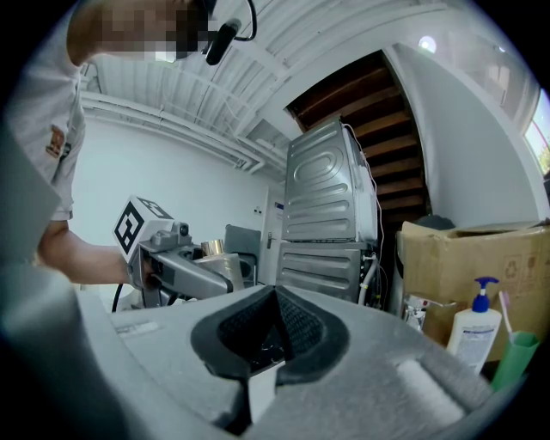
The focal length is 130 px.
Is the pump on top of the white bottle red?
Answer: No, the pump on the white bottle is blue.
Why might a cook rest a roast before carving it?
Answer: So it keeps its juices
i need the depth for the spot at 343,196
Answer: About 24.2in.
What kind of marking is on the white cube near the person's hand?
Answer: Black and white square marker patterns
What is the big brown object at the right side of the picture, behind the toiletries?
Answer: A cardboard box
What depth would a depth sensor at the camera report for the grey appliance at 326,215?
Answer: About 26.3in.
